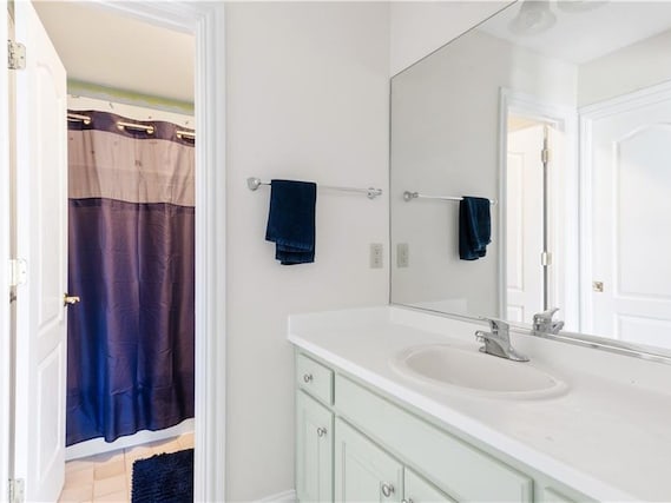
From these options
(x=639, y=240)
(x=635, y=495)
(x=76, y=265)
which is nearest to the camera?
(x=635, y=495)

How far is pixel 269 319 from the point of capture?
151 cm

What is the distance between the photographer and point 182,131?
233 centimetres

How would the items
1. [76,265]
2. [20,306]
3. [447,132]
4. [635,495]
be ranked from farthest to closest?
[76,265] → [447,132] → [20,306] → [635,495]

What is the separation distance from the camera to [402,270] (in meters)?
1.78

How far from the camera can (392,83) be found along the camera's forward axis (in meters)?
1.80

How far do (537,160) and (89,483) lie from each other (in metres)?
2.53

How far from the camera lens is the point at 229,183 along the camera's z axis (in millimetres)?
1424

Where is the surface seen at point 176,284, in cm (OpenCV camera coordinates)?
(-102, 21, 231)

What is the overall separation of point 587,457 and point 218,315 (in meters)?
1.17

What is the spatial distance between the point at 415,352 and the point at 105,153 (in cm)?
204

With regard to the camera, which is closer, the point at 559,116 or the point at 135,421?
the point at 559,116

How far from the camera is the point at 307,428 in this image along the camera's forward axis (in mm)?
1460

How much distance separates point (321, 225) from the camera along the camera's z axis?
1.62 m

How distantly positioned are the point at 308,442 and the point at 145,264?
1470mm

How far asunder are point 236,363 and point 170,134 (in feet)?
5.23

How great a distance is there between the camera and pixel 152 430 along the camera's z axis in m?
2.21

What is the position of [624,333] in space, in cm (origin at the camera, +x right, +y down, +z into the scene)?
(81, 23, 105)

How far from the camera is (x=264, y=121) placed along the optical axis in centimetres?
150

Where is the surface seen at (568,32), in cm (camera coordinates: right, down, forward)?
(74, -70, 118)

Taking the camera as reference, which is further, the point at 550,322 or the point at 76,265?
the point at 76,265

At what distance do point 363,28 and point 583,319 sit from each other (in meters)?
1.54

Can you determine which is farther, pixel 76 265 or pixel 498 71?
pixel 76 265
